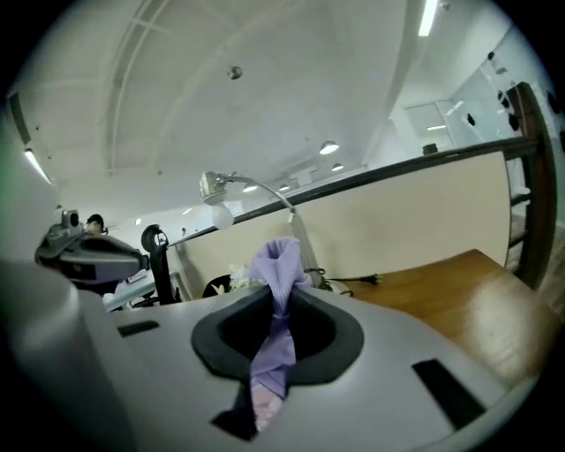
Question: Is point column 359, row 208 more remote from the camera than point column 260, row 96?
Answer: no

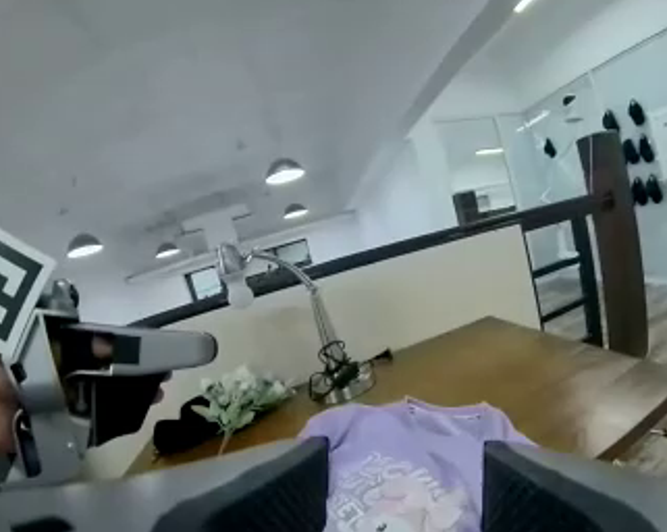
Question: Is point column 645, row 348 more remote from the camera than point column 385, row 71?
Answer: no

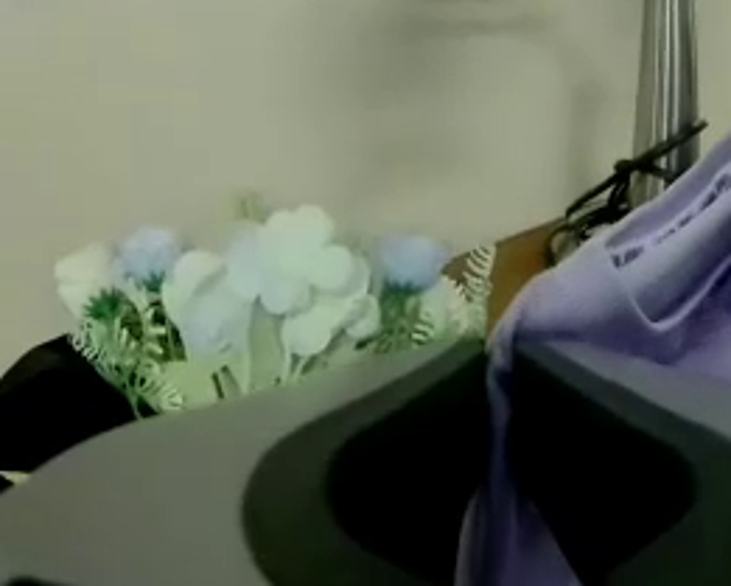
Question: Is point column 418, row 284 more remote from the camera than point column 166, row 194?
Answer: no

